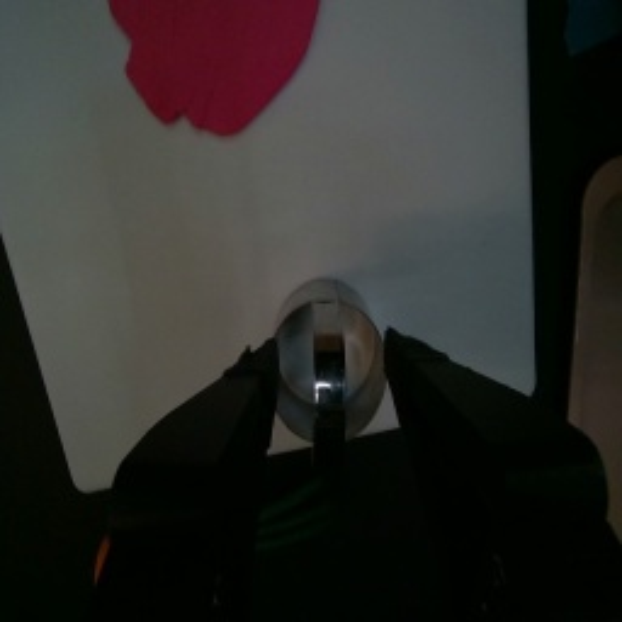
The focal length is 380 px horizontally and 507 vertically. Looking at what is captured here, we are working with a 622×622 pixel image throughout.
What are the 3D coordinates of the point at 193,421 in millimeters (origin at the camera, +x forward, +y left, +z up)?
(88, 27, -19)

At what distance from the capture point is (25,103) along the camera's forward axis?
0.609ft

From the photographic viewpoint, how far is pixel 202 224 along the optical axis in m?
0.201

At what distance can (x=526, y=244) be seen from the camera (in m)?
0.207

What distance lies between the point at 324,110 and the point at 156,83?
8.3 centimetres

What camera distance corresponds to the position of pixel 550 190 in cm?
20.4

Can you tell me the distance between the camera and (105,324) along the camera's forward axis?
210 millimetres

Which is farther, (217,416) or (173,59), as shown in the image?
(173,59)

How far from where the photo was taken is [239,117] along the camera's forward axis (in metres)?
0.189

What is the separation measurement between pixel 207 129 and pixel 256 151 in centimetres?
2.5

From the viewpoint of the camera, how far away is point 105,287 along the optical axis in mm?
206

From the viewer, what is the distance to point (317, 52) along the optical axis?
0.186 meters

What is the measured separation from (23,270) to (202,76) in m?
0.124

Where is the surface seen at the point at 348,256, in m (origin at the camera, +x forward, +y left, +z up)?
(0.206, -0.020, 0.022)

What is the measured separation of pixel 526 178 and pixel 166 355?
209mm

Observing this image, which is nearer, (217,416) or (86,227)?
(217,416)

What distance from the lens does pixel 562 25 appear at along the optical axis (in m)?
0.187

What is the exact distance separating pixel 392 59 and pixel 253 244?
0.323 feet

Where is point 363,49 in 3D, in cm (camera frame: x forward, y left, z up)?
(18.6, -2.6, 9.6)

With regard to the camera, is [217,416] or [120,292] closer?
[217,416]
